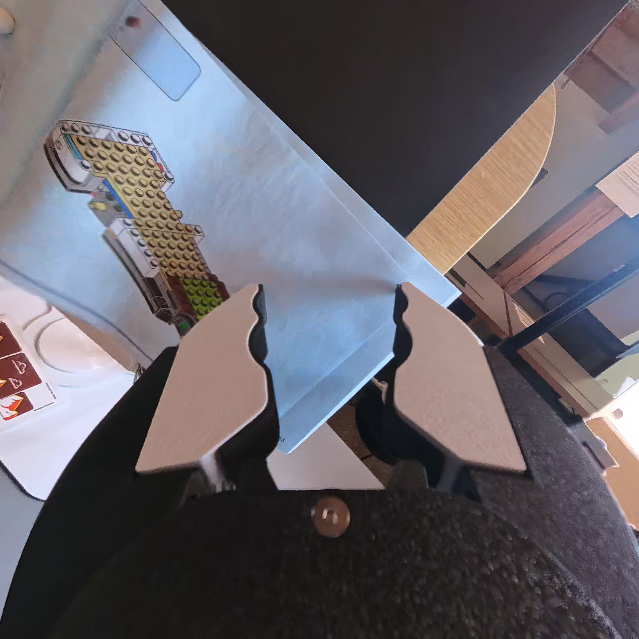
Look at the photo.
the spot at [137, 207] depth - 13.8 cm.
farther from camera (the spot at [533, 316] vs the sticker sheet at pixel [3, 373]) - The spot at [533, 316].
depth at the spot at [311, 278] - 14.4 cm.
camera-to-spot at [560, 369] distance - 139.7 cm.
depth reading for the spot at [68, 96] - 13.2 cm.
the spot at [18, 361] observed depth - 26.0 cm.
